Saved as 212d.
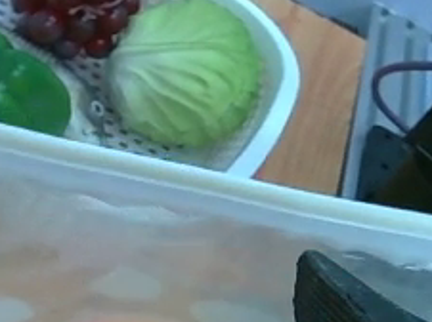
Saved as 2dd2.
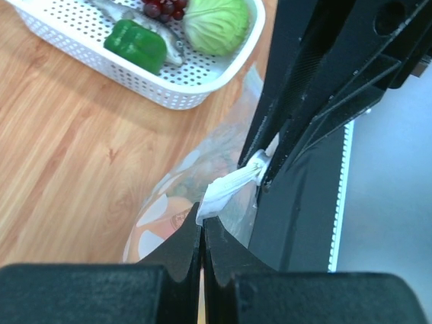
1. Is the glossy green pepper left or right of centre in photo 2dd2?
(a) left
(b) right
a
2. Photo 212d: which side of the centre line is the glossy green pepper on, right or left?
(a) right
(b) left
b
